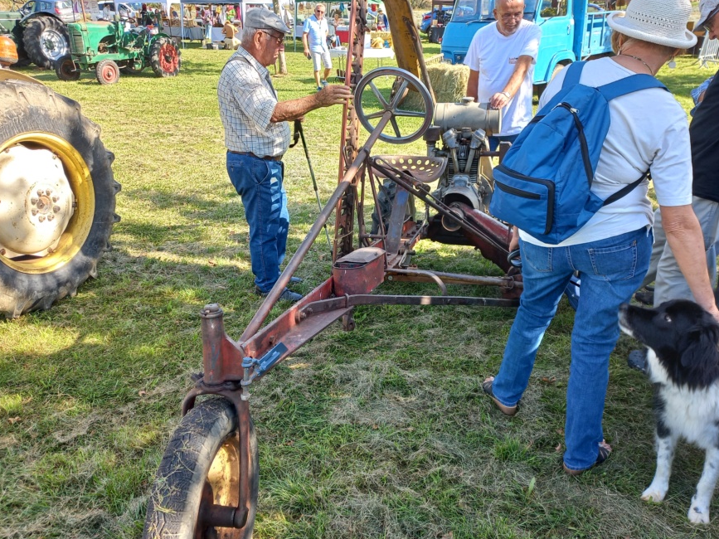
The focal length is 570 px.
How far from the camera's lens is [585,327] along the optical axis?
249 cm

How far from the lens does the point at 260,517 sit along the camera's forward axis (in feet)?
8.20

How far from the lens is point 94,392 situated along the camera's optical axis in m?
3.34

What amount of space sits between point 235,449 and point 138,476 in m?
0.83

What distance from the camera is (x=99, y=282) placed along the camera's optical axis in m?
4.68

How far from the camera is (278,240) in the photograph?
175 inches

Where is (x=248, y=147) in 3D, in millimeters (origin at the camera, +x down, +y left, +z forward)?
(-867, 787, 4061)

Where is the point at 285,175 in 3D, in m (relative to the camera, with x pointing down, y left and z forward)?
(-1.25, 0.98, 7.61)

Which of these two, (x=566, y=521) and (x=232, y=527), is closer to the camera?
(x=232, y=527)

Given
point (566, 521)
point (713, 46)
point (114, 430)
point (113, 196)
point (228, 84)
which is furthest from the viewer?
point (713, 46)

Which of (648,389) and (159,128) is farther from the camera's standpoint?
(159,128)

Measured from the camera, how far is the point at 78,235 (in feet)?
14.5

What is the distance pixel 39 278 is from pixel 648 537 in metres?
3.95

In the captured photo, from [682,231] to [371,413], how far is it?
6.03 feet

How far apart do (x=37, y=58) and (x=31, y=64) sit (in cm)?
392

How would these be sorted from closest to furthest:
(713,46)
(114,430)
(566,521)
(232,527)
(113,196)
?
(232,527) → (566,521) → (114,430) → (113,196) → (713,46)

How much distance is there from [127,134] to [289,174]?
3.81 meters

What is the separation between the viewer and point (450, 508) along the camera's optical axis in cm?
258

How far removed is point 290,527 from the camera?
8.07ft

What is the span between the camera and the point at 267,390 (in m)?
3.43

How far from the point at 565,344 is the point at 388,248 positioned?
1.39m

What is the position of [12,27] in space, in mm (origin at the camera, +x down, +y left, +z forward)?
(-6840, 9826, 16215)
